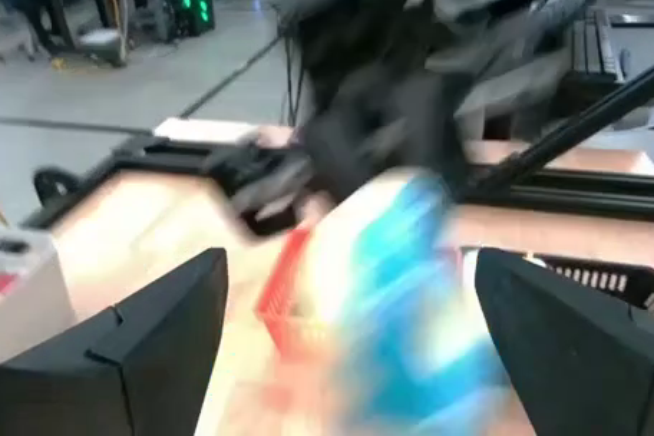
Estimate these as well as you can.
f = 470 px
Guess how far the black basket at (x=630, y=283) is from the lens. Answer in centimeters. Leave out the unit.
37.7

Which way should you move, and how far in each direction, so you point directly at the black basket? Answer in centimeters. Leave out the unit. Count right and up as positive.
[25.3, -15.1]

